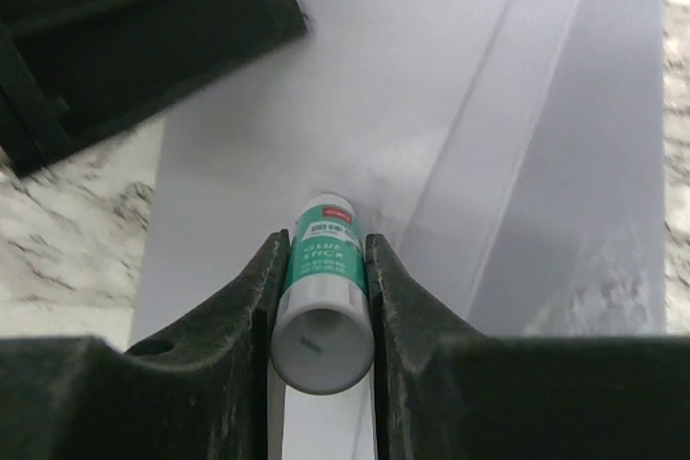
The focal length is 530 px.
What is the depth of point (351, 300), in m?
0.100
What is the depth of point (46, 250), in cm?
19.0
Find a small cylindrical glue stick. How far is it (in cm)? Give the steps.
Location: (322, 342)
Edges: (284, 294), (365, 294)
Size in pixels = 365 - 284 = 81 px
Actual size: about 1.6 cm
Depth = focal length * actual size / size in pixels = 530 * 1.6 / 81 = 10.5 cm
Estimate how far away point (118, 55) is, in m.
0.110
